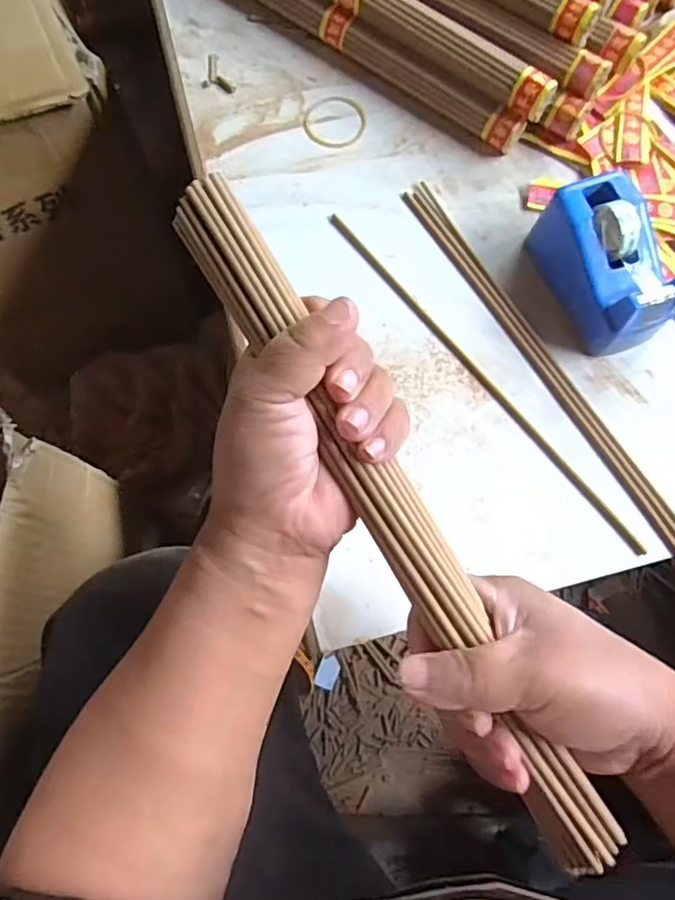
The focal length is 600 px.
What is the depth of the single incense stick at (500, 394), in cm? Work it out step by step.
Edges: (331, 215), (644, 554)
Real size ≈ 29.4 cm
Size in the image = sqrt((644 - 331)^2 + (554 - 215)^2) = 461 px
Depth = focal length * real size / size in the image = 600 * 29.4 / 461 = 38.3 cm
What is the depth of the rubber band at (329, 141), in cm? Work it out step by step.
Edges: (301, 122), (366, 122)
Real size ≈ 4.8 cm
Size in the image = 366 - 301 = 65 px
Depth = focal length * real size / size in the image = 600 * 4.8 / 65 = 44.3 cm
